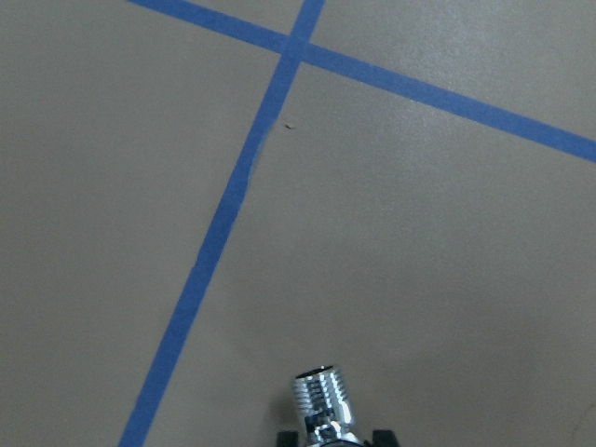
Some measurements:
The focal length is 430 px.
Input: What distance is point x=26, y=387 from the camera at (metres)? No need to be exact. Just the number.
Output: 0.19
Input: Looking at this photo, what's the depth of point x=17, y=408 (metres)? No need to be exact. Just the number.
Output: 0.19
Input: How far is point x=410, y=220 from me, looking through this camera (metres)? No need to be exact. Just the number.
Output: 0.20
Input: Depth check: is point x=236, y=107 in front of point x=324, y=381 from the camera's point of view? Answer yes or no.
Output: no
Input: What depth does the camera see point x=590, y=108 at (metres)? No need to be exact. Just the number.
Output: 0.21
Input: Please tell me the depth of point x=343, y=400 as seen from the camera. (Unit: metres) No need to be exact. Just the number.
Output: 0.17
